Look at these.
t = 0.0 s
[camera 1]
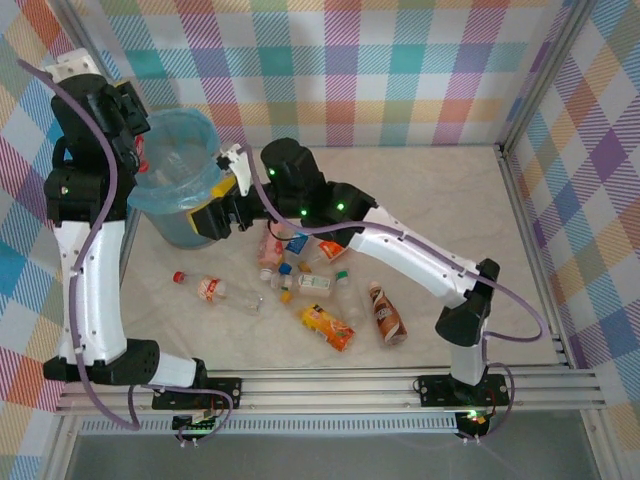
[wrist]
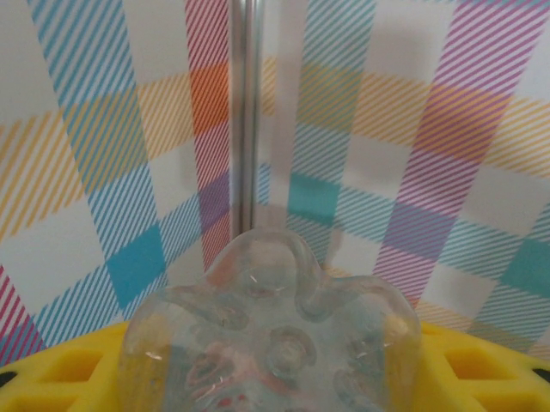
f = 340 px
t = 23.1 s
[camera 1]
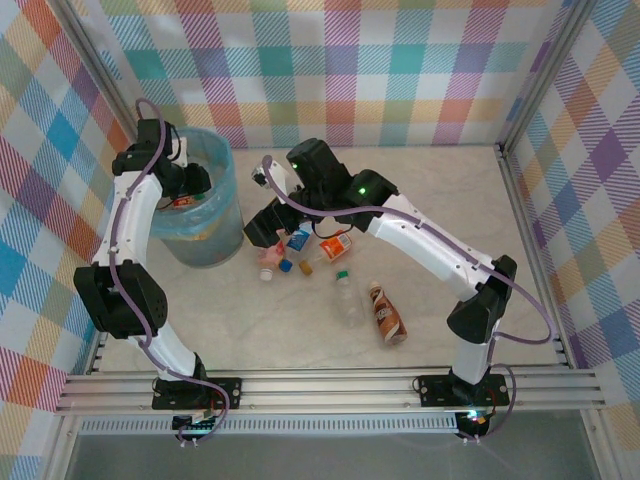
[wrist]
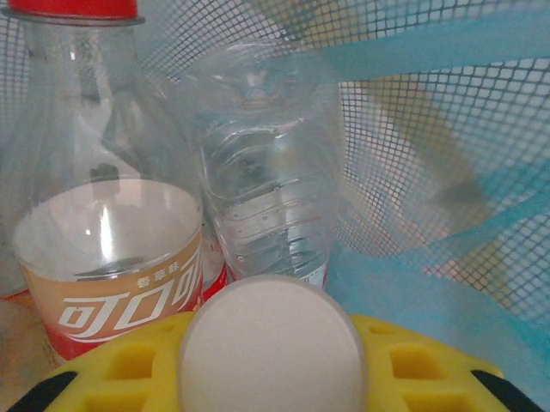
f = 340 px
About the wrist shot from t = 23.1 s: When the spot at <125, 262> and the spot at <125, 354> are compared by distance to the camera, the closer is the spot at <125, 354>.
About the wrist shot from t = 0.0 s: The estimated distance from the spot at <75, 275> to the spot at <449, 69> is 48.0 centimeters.
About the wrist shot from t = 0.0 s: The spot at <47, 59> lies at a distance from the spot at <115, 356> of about 27.6 centimeters.
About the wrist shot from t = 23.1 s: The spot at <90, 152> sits 9.7 centimeters from the camera.
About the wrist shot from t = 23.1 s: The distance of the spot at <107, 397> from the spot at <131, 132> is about 7.4 centimeters.
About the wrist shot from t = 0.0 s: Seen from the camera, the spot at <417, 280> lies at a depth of 56.5 centimeters.
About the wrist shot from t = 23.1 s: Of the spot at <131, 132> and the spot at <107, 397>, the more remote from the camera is the spot at <131, 132>.
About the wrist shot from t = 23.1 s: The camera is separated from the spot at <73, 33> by 8.4 centimeters.
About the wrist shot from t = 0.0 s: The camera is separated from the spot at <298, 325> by 7.6 centimeters.
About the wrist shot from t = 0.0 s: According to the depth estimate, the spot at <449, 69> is 40.1 centimeters from the camera.
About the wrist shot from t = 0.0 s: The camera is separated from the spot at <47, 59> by 25.7 centimeters.
